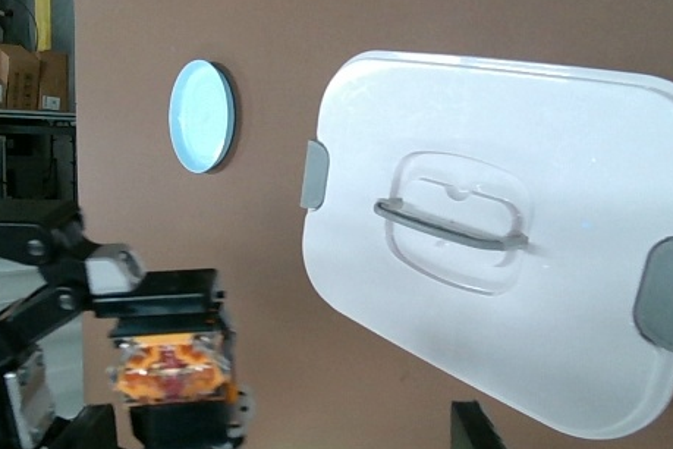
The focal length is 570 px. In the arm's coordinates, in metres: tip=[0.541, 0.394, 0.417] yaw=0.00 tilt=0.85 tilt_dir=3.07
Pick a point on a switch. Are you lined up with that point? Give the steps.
Switch: at (176, 373)
Going straight down, the gripper lands at: (627, 283)
Gap right in the picture ≈ -0.020 m
Gap up in the picture ≈ 0.012 m, ignoring height (the point only appears below the landing spot because of the viewpoint)
Picture right, in the arm's axes = (cos(yaw), sin(yaw)) = (cos(0.00), sin(0.00)) = (1.000, 0.000)
Picture up, in the arm's axes = (-sin(yaw), cos(yaw)) = (0.000, 1.000)
Move = gap right × picture right + gap up × picture up = -0.020 × (1.000, 0.000) + 0.012 × (0.000, 1.000) = (-0.020, 0.012) m
New position = tip + move = (0.541, 0.394) + (-0.020, 0.012) = (0.521, 0.406) m
Length of the move = √((-0.020)² + 0.012²) = 0.023 m
Lined up (within 0.02 m)? 0.023 ≥ 0.02, so no
